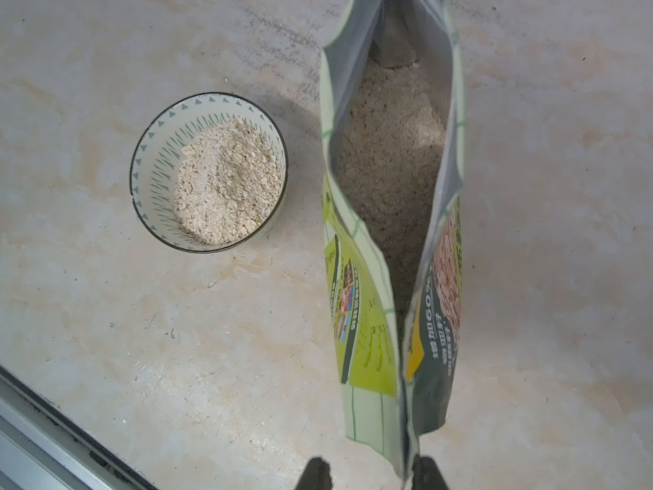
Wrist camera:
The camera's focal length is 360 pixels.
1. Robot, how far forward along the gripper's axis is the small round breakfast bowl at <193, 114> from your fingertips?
22.9 cm along the approach axis.
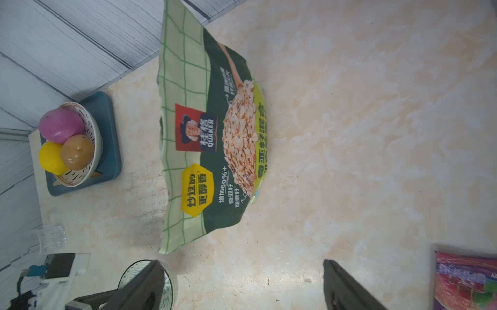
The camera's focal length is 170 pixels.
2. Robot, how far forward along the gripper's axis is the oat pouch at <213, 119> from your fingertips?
12.5 cm along the approach axis.
